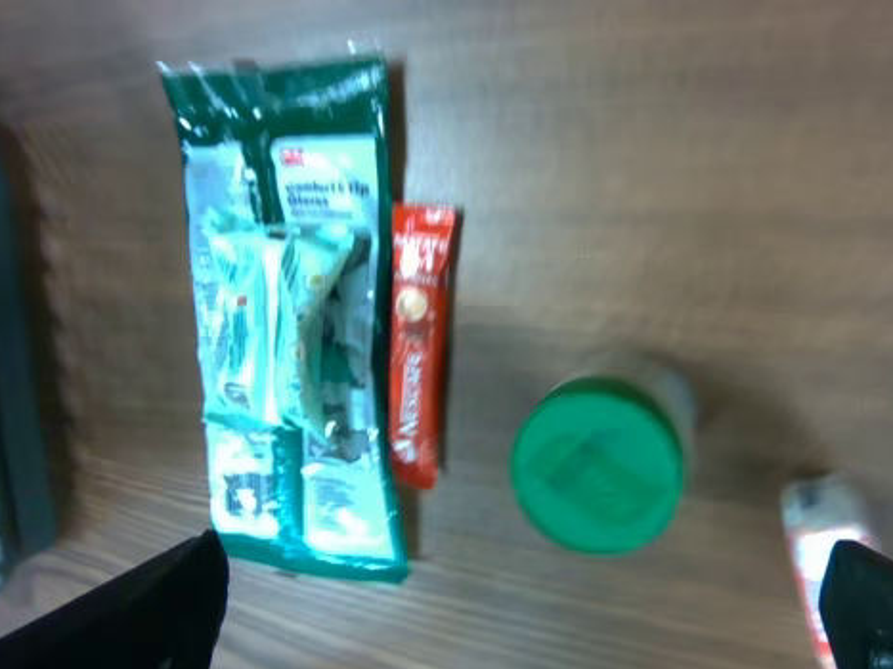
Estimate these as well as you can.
> What distance is the green-lidded jar from the camera at? Tell me briefly.
Depth: 22.8 cm.
> aim check on the green-lidded jar, tolerance 4.4 cm
nope
